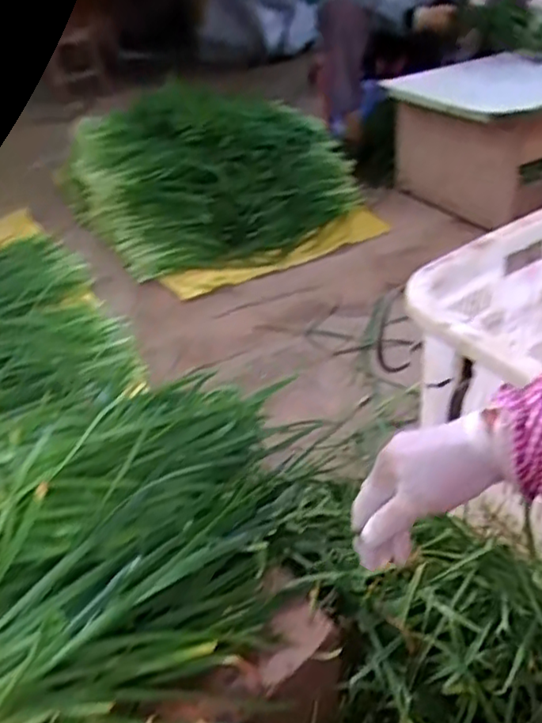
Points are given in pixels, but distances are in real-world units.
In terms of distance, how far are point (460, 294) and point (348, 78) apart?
3.123ft

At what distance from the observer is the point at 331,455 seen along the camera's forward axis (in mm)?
965

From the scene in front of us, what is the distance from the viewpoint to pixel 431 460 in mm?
393

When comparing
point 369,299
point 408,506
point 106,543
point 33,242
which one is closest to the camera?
point 408,506

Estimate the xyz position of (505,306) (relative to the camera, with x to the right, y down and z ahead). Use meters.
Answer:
(0.314, -0.074, 0.820)

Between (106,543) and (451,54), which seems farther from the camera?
(451,54)

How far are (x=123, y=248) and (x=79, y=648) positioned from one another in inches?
40.37

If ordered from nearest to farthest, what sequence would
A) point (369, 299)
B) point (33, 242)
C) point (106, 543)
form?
point (106, 543) < point (369, 299) < point (33, 242)

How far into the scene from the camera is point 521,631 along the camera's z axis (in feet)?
1.96

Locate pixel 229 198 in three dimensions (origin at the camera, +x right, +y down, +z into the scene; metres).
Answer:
(-0.093, -0.367, 1.395)

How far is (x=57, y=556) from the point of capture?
0.53 metres

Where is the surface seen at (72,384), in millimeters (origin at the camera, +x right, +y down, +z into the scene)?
(-351, 40, 1090)

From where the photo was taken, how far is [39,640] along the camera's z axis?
47.5 cm

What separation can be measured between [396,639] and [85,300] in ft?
3.06

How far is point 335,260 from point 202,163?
1.195 ft

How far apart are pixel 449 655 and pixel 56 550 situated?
0.38 m

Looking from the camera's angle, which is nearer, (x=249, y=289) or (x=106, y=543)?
(x=106, y=543)

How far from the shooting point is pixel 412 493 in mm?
395

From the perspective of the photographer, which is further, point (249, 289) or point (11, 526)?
point (249, 289)

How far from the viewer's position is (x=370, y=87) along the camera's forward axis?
1464mm

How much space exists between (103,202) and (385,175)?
0.73m

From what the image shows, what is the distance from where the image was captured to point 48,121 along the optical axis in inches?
67.65

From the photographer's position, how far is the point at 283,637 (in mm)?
513
